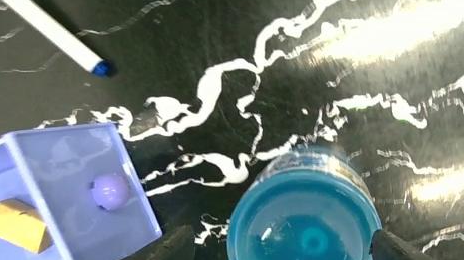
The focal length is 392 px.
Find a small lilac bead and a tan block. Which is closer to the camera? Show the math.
Small lilac bead: pixel (107, 190), depth: about 19.2 cm
Tan block: pixel (19, 225), depth: about 23.1 cm
Depths: 19.2 < 23.1
Closer: small lilac bead
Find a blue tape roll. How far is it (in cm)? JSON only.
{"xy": [302, 243], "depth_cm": 16.0}
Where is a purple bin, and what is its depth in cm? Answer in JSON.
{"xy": [62, 173], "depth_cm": 17.5}
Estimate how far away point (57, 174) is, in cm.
17.2
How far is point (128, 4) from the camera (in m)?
0.21
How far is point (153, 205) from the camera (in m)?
0.24
